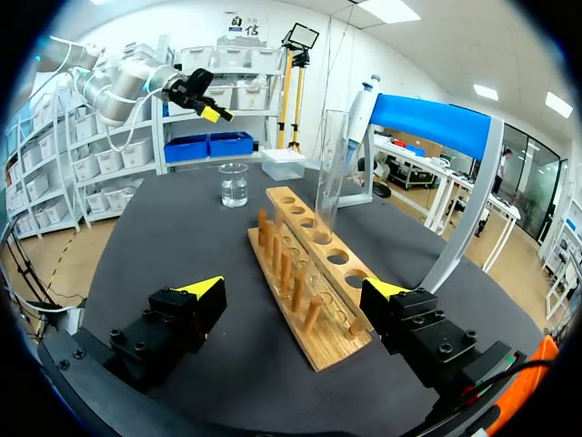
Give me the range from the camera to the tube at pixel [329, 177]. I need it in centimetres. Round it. 16 centimetres
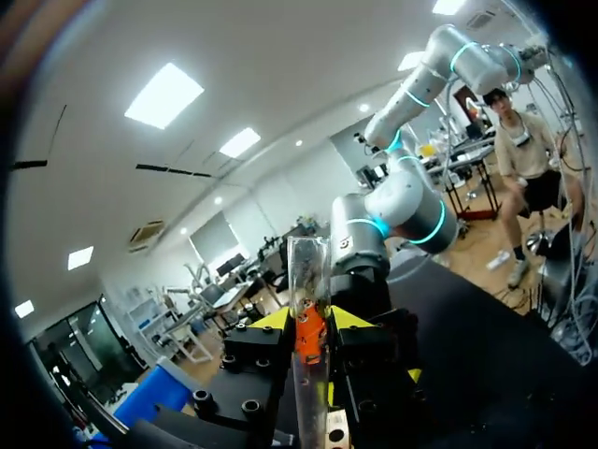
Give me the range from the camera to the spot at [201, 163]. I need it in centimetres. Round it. 261 centimetres
